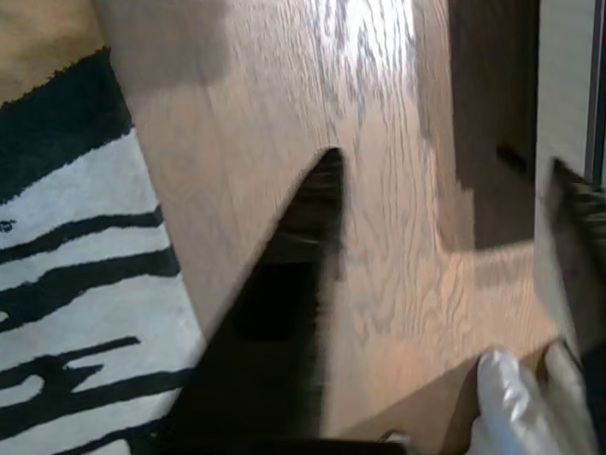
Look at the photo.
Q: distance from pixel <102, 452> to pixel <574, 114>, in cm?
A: Around 78.0 cm.
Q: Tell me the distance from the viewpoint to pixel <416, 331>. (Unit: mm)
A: I'd estimate 830 mm.
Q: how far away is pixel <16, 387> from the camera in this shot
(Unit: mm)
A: I'd estimate 788 mm.
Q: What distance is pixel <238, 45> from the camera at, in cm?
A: Looks like 62.6 cm.
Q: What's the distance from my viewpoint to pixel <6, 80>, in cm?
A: It's roughly 62.3 cm from the lens.
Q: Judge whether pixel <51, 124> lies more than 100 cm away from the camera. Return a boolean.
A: False
